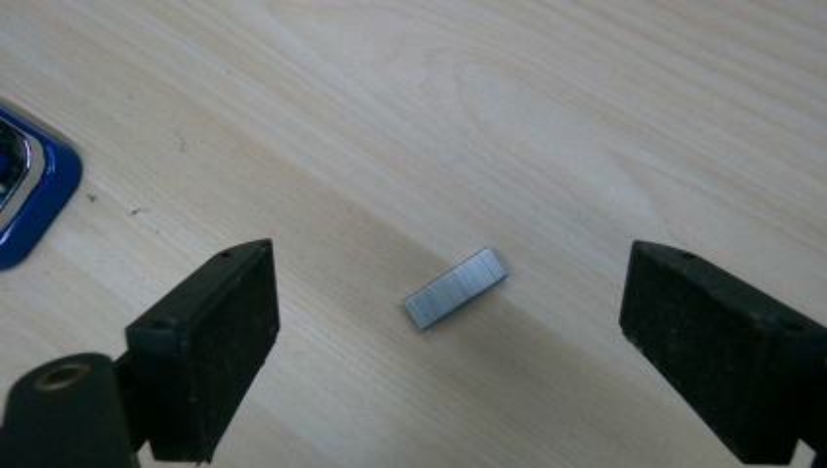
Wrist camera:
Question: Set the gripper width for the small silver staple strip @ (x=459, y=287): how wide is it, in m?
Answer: 0.012m.

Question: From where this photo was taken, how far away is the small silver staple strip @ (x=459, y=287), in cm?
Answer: 14.8cm.

